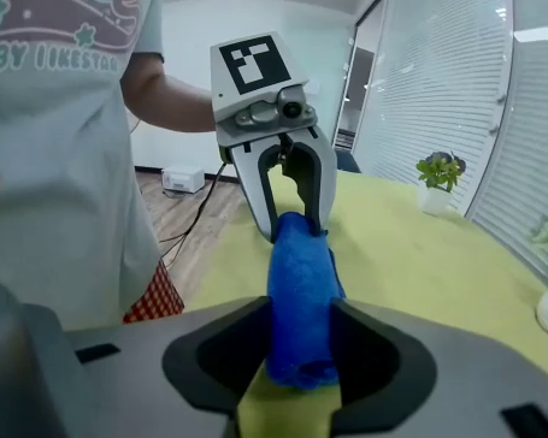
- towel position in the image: 298,286
